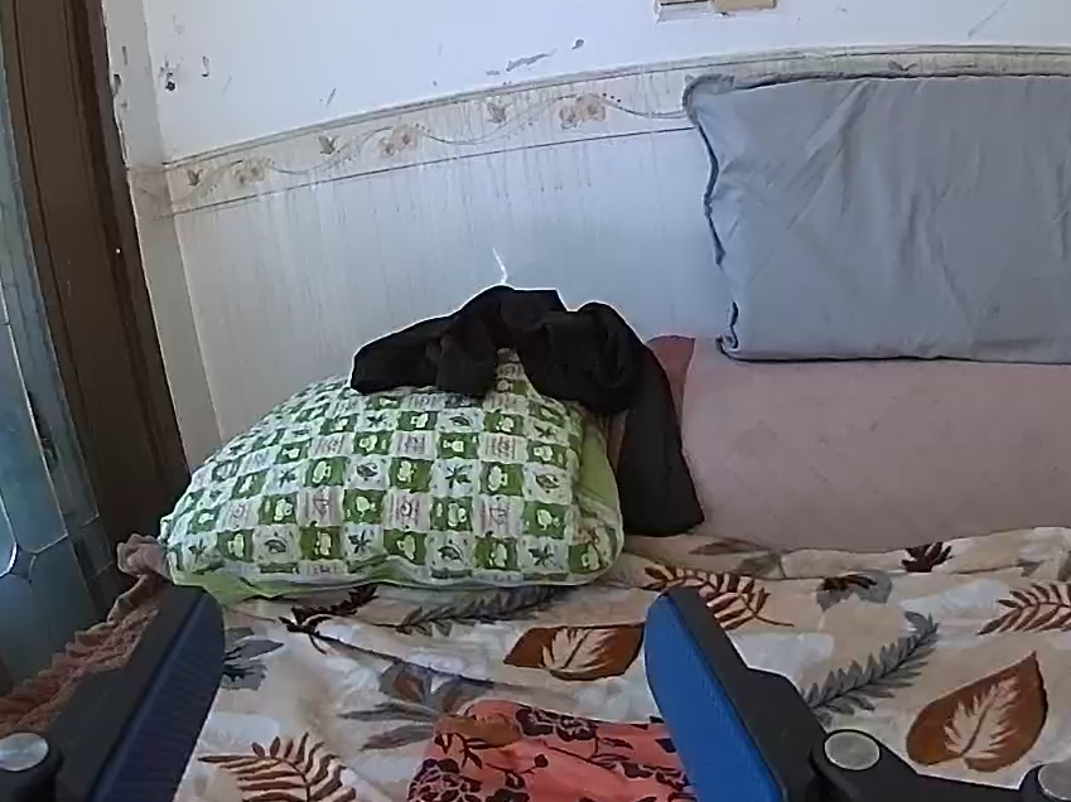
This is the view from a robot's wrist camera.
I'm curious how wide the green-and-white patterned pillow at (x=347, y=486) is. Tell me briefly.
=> Roughly 22.0 cm.
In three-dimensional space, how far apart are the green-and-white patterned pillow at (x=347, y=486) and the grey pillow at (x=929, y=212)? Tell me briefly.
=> Looks like 76.7 cm.
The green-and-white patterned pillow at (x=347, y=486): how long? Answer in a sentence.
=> I'd put the green-and-white patterned pillow at (x=347, y=486) at 49.4 cm.
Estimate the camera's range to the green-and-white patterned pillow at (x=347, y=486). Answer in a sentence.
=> It's 81.8 cm away.
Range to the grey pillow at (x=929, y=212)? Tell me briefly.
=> Somewhere near 78.9 cm.
